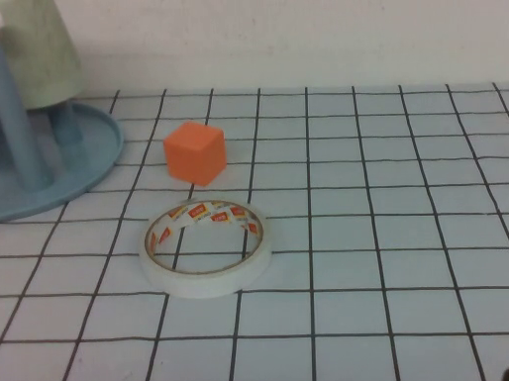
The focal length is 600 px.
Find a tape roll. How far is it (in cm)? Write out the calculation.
Location: (230, 279)
Endpoints: (140, 248), (270, 248)
Span in the image = 270 - 140 = 130 px
Actual span ~ 9.1 cm
Depth = focal length * actual span / span in the image = 600 * 9.1 / 130 = 42.0 cm
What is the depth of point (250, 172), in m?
0.52
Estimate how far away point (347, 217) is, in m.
0.47
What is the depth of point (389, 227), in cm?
46.4
